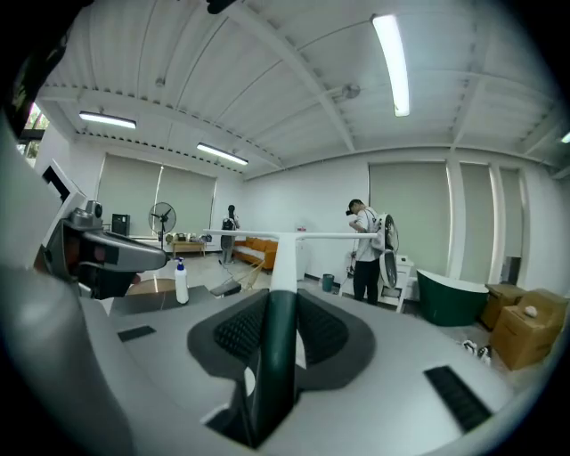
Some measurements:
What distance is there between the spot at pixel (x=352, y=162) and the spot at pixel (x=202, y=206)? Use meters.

4.24 m

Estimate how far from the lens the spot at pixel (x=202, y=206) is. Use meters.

3.79 m

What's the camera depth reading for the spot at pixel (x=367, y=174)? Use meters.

2.26 m

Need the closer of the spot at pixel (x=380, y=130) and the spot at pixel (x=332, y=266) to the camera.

the spot at pixel (x=380, y=130)

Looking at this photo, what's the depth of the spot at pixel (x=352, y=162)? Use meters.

2.44 m

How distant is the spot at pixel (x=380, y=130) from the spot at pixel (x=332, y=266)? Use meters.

2.65 m

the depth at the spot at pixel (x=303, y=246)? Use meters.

2.73 m

